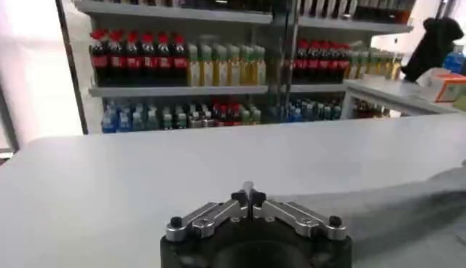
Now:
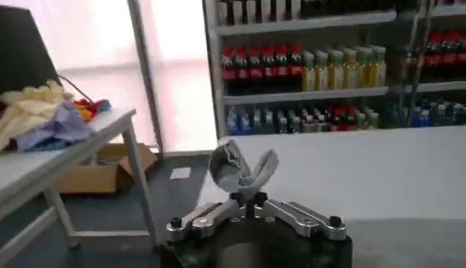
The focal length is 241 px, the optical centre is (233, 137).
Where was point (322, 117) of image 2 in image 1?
[209, 114]
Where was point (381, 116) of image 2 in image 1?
[262, 114]
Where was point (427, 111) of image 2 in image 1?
[299, 110]
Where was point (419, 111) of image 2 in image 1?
[293, 109]
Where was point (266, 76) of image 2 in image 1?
[146, 66]
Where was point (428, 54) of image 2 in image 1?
[298, 59]
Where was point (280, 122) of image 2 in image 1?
[164, 119]
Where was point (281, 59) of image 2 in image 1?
[162, 49]
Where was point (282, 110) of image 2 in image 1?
[168, 105]
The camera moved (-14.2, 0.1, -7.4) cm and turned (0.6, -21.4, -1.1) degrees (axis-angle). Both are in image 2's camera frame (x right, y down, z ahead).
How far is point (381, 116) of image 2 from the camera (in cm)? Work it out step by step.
Same point in image 1: (262, 114)
Lens distortion: small
Without the rotation = (262, 114) rotated by (-0.6, 21.4, 1.1) degrees = (363, 115)
Shift in x = 363 − 381 = -18 px
Pixels from centre = 363 − 233 = 130 px
Depth = (focal length × move right − pixels from centre × move ahead) ÷ shift = (241 × (-14.2) − 130 × (-7.4)) ÷ (-18) = (-3422.2 − (-962)) ÷ (-18) = -2460.2 ÷ (-18) = 136.7 cm
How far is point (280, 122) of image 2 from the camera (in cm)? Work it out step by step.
Same point in image 1: (164, 119)
Lens distortion: small
Without the rotation = (164, 119) rotated by (-0.6, 21.4, 1.1) degrees = (256, 122)
Shift in x = 256 − 280 = -24 px
Pixels from centre = 256 − 233 = 23 px
Depth = (focal length × move right − pixels from centre × move ahead) ÷ shift = (241 × (-14.2) − 23 × (-7.4)) ÷ (-24) = (-3422.2 − (-170.2)) ÷ (-24) = -3252 ÷ (-24) = 135.5 cm
